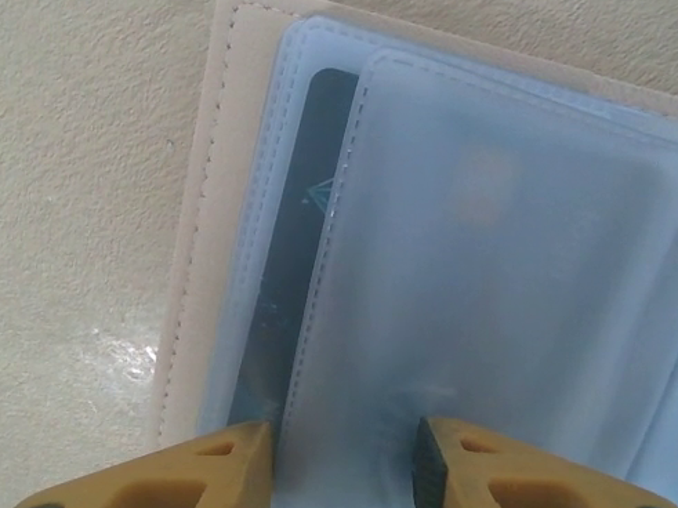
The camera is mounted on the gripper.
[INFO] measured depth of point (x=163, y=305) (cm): 10.4
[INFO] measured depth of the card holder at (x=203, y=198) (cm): 9.8
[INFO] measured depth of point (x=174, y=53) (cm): 9.4
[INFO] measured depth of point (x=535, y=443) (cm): 9.6
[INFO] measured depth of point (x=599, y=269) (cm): 8.8
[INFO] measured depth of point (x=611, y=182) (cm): 8.4
